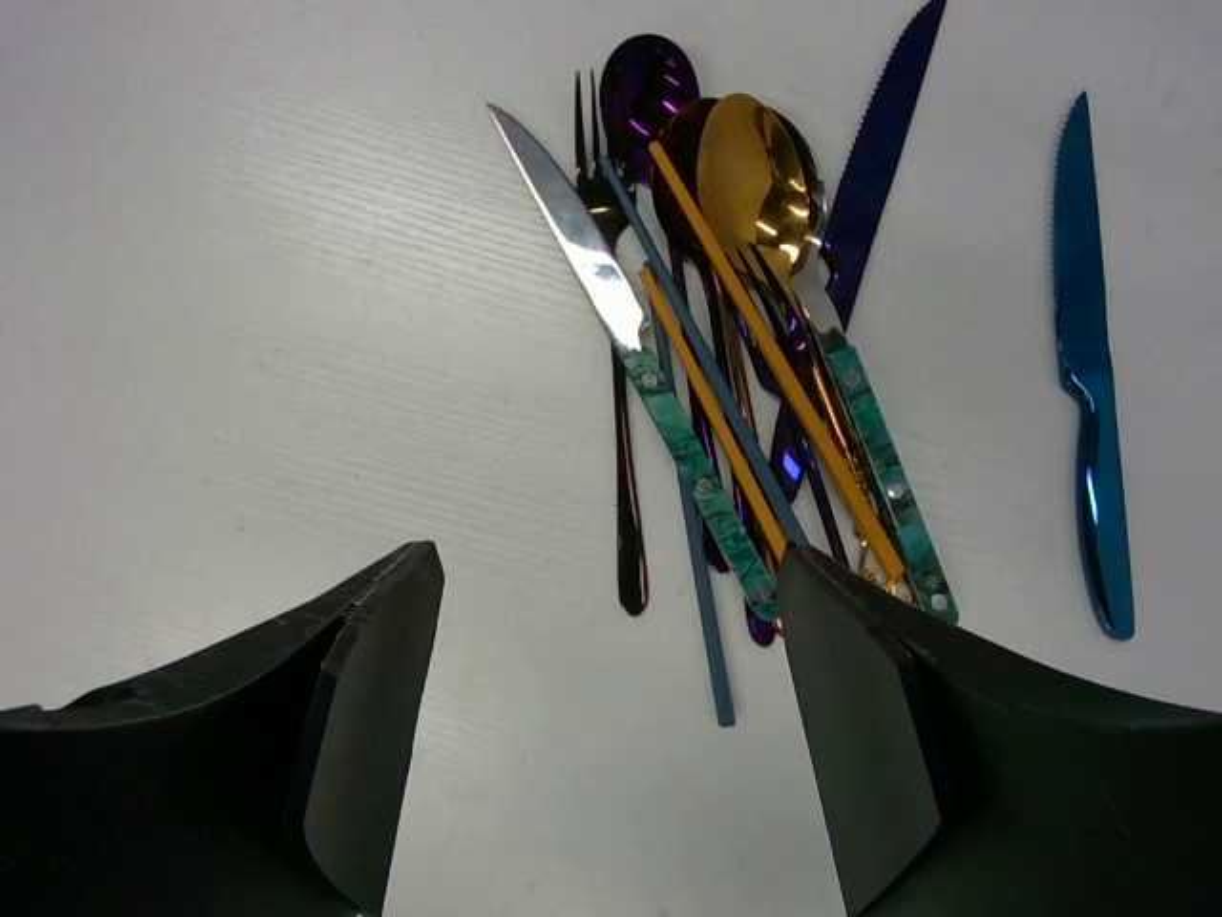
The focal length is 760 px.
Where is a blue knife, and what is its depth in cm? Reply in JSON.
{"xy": [1089, 402], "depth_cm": 28.9}
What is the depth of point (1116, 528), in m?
0.288
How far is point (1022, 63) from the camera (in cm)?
29.6
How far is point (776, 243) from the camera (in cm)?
28.2
